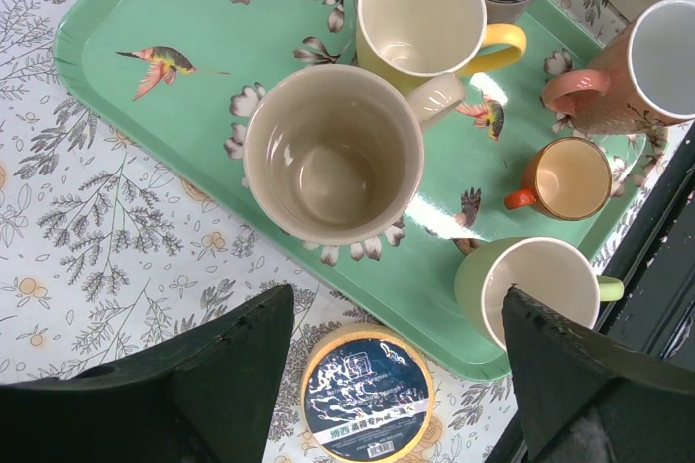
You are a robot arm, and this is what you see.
Which answer, left or right, is the mistaken side of the gripper where the mug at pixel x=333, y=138 sits in the camera view?
A. left
B. right
Answer: B
If the mug were removed, would the number of items to the left of the gripper, from the camera's view, go down?
A. yes
B. no
Answer: A
